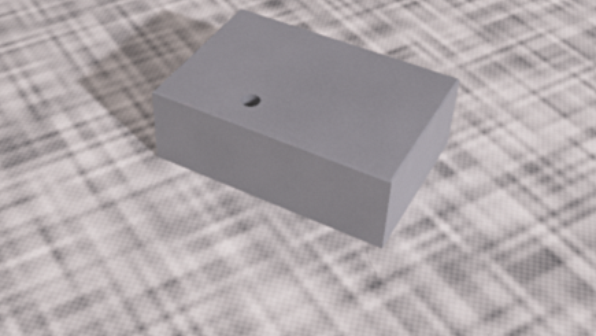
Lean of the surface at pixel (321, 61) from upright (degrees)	90°
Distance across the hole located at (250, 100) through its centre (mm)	5 millimeters
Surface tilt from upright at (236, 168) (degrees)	0°
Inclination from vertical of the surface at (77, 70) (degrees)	90°
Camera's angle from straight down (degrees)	47°
